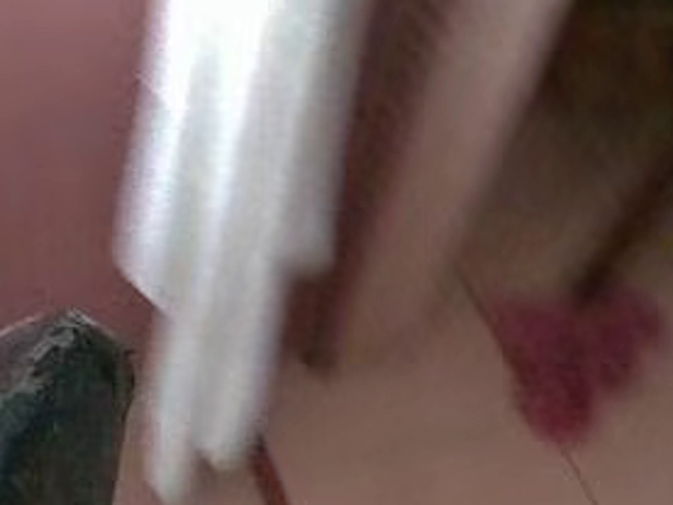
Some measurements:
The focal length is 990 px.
Prompt: how about the hanging white cloth seen at (240, 106), is it farther than 28 cm from the camera
A: Yes B: No
Response: A: Yes

Prompt: how about pixel (154, 186), is it farther than 26 cm from the camera
A: Yes B: No
Response: A: Yes

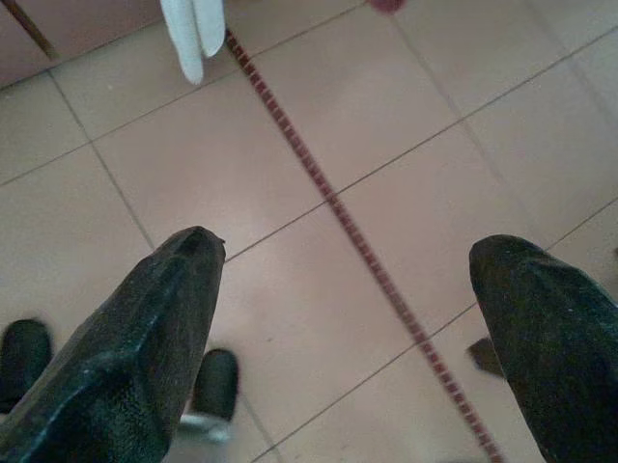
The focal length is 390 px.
Prompt: how about pixel (201, 259), is it farther than 6 cm from the camera
A: Yes B: No
Response: A: Yes

Prompt: how about pixel (206, 35), is it farther than 26 cm from the camera
A: No B: Yes
Response: B: Yes

